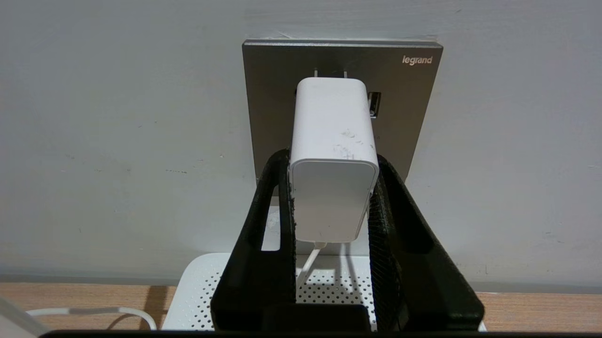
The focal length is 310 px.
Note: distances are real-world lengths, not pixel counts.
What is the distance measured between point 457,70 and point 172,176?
0.539 ft

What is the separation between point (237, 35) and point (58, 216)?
182 millimetres

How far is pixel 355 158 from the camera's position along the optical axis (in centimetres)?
10.0

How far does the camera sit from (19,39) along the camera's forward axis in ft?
0.452

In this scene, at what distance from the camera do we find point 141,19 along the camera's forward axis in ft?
0.431

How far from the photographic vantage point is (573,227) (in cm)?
20.3

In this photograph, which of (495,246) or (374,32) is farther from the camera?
(495,246)

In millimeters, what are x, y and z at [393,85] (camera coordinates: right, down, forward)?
(41, -40, 137)

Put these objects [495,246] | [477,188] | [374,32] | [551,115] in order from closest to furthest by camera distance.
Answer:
[374,32] < [551,115] < [477,188] < [495,246]

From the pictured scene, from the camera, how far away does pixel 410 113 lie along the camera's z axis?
0.146 m

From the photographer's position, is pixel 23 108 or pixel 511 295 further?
pixel 511 295

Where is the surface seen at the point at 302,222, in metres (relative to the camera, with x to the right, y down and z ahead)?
(0.000, 0.020, 0.123)

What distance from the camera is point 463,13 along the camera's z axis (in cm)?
12.7

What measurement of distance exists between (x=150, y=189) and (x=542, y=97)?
8.72 inches

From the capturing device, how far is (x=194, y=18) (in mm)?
130

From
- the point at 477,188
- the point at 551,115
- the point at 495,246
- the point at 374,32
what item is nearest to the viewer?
the point at 374,32

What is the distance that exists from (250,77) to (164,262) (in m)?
0.175

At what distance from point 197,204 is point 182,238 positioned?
0.039 meters

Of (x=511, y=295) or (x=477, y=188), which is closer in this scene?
(x=477, y=188)

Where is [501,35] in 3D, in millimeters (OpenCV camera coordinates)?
(87, -60, 132)

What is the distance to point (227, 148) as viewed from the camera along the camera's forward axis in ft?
0.561

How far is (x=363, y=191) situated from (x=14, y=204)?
0.233 meters

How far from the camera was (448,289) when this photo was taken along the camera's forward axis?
70 millimetres
